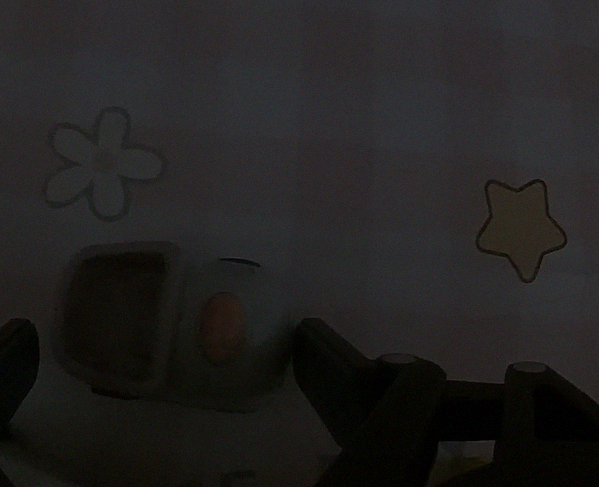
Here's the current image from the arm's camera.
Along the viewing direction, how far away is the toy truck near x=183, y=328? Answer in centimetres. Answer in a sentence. The camera is separated from the toy truck near x=183, y=328 by 12.2 centimeters.
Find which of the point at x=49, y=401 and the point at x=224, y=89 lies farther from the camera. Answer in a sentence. Between the point at x=49, y=401 and the point at x=224, y=89, the one lying at greater depth is the point at x=224, y=89.
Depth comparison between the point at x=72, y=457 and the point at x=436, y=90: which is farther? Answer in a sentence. When the point at x=72, y=457 and the point at x=436, y=90 are compared by camera distance, the farther is the point at x=436, y=90.
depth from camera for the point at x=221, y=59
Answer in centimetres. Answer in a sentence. The point at x=221, y=59 appears at a camera distance of 19.7 centimeters.
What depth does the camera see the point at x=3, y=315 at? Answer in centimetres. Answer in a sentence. Along the camera's viewing axis, the point at x=3, y=315 is 17.1 centimeters out.
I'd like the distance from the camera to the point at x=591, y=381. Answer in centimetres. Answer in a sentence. The range from the camera to the point at x=591, y=381 is 18.9 centimeters.
